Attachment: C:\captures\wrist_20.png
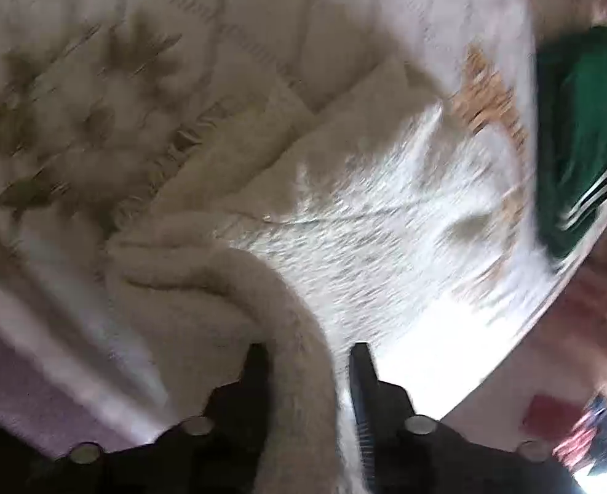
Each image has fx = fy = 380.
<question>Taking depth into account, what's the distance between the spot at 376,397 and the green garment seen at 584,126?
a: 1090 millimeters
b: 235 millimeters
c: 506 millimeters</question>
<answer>c</answer>
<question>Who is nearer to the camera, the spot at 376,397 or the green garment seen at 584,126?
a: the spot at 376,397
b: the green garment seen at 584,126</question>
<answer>a</answer>
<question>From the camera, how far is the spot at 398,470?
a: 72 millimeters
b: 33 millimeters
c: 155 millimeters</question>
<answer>a</answer>
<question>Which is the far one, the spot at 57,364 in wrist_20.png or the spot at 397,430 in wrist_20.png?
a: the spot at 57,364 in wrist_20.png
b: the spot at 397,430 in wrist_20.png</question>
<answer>a</answer>
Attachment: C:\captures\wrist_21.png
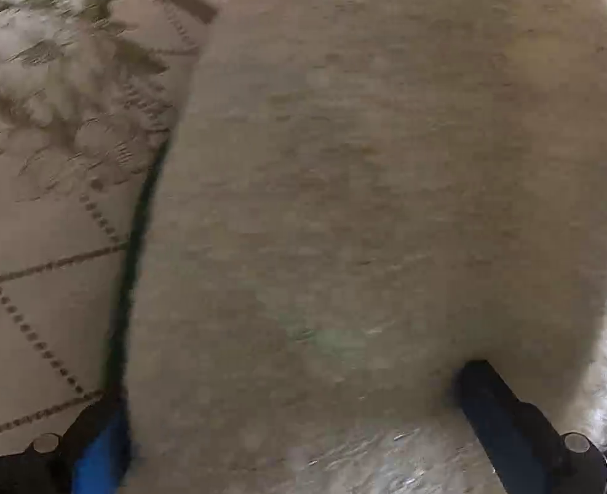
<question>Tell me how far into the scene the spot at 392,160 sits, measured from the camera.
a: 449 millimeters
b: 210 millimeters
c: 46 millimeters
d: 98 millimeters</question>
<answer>d</answer>
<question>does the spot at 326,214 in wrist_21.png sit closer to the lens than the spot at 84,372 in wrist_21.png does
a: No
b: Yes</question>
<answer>b</answer>
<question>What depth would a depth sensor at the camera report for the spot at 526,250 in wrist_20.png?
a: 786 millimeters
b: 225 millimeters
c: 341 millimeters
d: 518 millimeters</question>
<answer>d</answer>
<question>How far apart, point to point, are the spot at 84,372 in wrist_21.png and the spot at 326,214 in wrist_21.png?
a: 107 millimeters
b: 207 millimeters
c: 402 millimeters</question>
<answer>a</answer>
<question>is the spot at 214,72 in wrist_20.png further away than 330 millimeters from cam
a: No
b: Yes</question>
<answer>a</answer>
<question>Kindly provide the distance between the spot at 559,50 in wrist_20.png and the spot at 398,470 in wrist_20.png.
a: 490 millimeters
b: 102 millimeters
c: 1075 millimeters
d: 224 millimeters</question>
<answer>a</answer>
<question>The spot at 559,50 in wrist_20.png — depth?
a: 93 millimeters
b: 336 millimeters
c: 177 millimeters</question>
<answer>b</answer>
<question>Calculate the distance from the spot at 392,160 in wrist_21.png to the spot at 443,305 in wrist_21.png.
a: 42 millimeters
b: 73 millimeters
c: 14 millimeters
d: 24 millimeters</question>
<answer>a</answer>
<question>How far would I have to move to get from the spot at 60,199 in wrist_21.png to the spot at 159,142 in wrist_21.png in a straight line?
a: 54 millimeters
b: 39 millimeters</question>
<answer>a</answer>
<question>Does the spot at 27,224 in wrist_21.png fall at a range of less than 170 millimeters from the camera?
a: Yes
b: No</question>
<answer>a</answer>
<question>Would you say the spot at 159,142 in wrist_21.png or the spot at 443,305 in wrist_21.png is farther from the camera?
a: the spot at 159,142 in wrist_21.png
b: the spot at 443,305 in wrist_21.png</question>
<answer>a</answer>
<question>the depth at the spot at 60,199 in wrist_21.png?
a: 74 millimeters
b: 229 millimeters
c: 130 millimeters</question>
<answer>c</answer>
